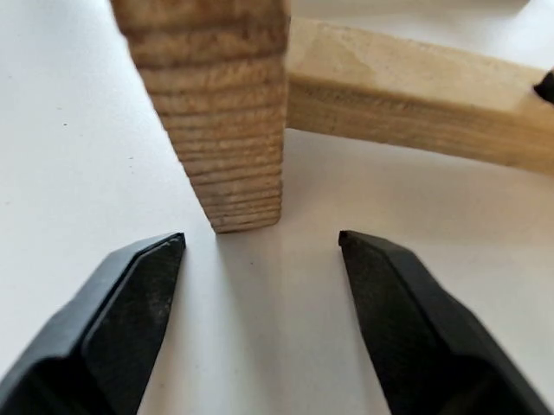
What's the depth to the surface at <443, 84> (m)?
0.090 m

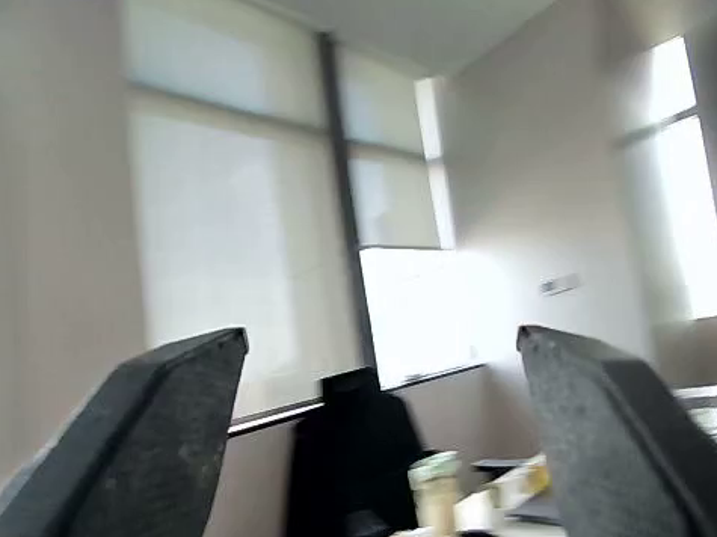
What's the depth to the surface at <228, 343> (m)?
0.094 m

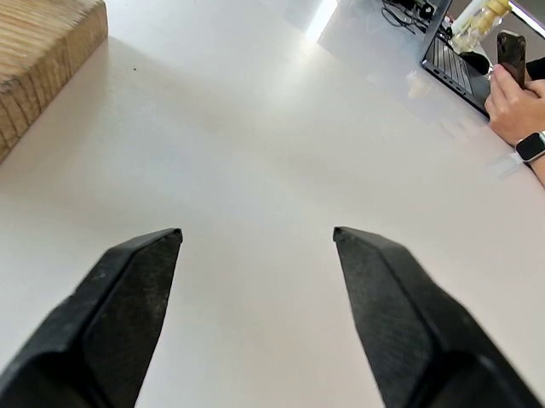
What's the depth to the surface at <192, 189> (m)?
0.145 m

